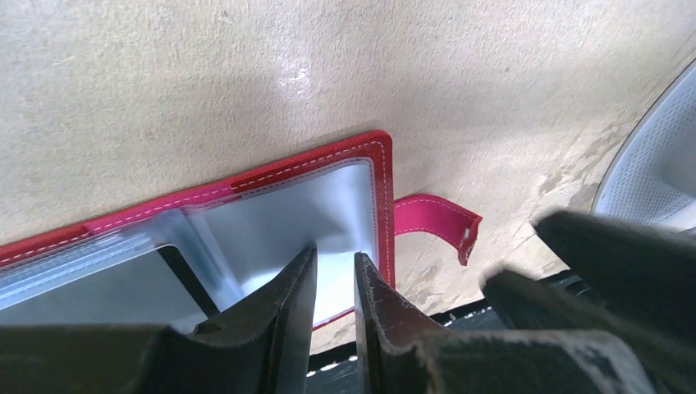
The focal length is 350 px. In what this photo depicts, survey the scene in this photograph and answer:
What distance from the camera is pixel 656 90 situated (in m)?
0.188

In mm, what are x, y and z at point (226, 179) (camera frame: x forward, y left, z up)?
(117, 42, 7)

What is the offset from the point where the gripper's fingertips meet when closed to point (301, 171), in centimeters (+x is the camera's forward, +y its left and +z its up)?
(-2.4, 1.0, 3.4)

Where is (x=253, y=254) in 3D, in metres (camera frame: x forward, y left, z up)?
(0.136, 0.039, -0.021)

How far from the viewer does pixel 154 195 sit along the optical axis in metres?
0.110

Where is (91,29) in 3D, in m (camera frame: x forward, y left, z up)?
(0.080, 0.060, 0.039)

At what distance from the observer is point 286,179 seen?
124mm

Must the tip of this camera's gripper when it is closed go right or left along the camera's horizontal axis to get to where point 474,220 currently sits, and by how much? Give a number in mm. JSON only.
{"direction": "right", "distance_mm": 58}

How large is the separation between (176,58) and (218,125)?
2.1 centimetres

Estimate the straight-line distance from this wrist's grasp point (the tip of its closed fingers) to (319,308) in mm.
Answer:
42

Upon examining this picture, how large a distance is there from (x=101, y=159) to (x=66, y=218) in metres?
0.023

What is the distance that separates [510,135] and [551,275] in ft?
0.604

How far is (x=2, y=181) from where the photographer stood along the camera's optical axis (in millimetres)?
91

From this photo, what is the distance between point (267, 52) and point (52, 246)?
0.086m

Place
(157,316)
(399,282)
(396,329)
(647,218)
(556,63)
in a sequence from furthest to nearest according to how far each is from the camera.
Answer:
(647,218)
(399,282)
(556,63)
(157,316)
(396,329)

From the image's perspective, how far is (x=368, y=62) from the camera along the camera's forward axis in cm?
11.2

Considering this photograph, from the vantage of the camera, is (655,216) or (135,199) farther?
(655,216)

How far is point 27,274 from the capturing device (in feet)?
0.336

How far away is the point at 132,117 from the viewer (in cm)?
9.4

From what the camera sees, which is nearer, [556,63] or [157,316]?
[157,316]

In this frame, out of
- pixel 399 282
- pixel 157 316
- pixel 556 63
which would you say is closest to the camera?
pixel 157 316

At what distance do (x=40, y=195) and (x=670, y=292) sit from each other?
0.177 meters

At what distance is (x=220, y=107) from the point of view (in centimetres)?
10.2

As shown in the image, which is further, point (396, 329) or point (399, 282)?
point (399, 282)

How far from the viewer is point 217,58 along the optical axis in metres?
0.094

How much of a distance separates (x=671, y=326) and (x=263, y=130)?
0.135m

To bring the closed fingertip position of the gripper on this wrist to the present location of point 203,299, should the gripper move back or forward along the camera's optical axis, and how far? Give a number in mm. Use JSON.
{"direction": "back", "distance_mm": 18}
